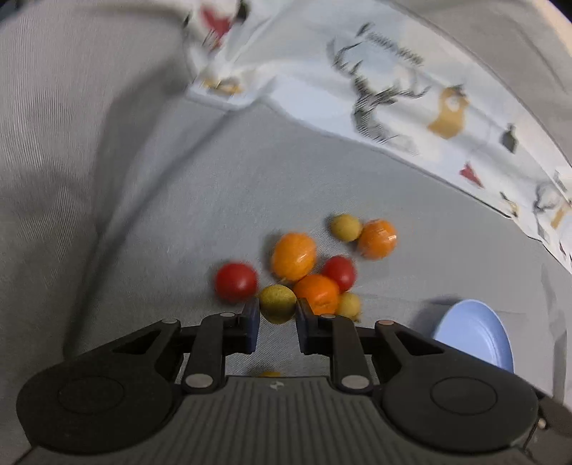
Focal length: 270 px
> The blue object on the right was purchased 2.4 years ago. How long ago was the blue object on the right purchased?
2.4 years ago
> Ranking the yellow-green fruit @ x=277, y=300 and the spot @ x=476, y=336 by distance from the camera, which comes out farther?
I'd go with the spot @ x=476, y=336.
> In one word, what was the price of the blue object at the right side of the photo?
Unknown
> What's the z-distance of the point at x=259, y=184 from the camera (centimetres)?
25.5 centimeters or so.
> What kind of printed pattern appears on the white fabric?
The white fabric is printed with animal figures, including a grey one with antlers.
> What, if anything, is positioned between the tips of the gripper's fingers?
A small, round, yellowish object is between the tips of the gripper's fingers.
